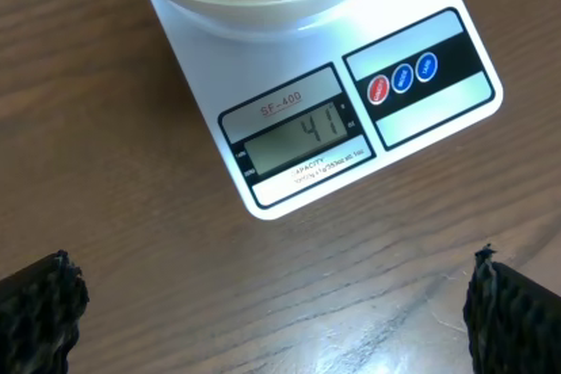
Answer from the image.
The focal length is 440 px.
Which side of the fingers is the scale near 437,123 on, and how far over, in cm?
8.5 cm to the right

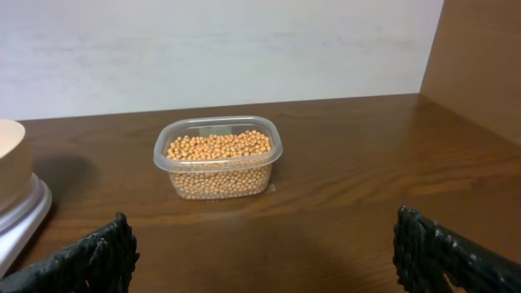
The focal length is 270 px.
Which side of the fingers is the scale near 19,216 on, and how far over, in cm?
26.0 cm to the left

